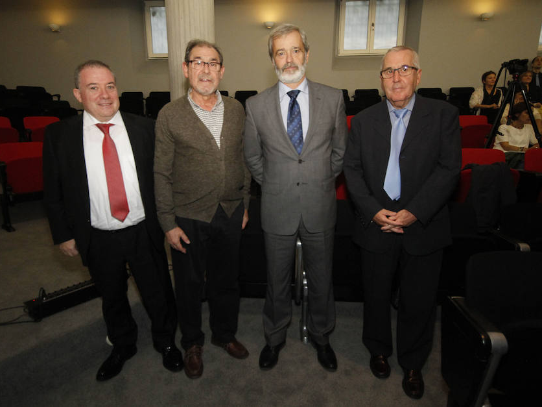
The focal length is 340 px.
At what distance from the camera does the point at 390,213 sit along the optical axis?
5.48 feet

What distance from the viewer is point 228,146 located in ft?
5.73

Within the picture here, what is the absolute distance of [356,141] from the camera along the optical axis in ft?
5.81

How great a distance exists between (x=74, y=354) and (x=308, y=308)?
145 centimetres

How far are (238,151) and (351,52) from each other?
847cm

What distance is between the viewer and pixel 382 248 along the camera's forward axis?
5.73 feet

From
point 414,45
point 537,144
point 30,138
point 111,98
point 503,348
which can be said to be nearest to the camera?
point 503,348

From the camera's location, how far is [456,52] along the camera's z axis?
28.0 ft

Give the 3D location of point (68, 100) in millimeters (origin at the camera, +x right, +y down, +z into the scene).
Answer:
(-5984, -3044, 10019)

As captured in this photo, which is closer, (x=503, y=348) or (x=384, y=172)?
(x=503, y=348)

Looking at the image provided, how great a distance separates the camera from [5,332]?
2.10m

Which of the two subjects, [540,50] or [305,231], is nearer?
[305,231]

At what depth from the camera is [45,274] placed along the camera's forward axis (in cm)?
276

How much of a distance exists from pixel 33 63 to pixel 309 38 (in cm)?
796

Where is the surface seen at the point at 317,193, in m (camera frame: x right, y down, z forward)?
(0.24, -0.05, 1.72)

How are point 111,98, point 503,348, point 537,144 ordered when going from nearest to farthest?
1. point 503,348
2. point 111,98
3. point 537,144

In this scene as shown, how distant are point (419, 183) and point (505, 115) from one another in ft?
16.5

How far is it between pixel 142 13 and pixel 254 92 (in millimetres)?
3976

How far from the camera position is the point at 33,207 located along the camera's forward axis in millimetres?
4161

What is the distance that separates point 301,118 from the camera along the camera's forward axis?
171cm

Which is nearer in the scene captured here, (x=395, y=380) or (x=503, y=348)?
(x=503, y=348)

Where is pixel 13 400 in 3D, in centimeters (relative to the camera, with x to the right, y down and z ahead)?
(-134, 102, 177)

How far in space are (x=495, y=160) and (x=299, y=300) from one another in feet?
7.23
